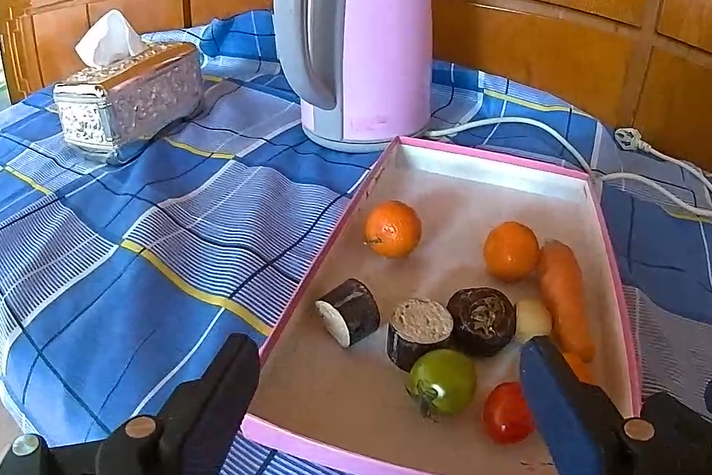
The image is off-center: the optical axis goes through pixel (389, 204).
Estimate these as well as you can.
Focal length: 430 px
Measured from the camera, what are the coordinates of the carrot along x forward, y left, z up? Please use centimetres. -> (24.3, -10.8, -4.5)
Express the location of the small pale ball relative to the camera as a 3D vector in centimetres, with the axes being x forward, y left, z up. -> (22.9, -8.2, -5.4)
Tell me the x, y and z of the lilac kettle as seen from the camera, in centimetres, with x forward, y left, z up. -> (35.3, 2.6, 16.9)
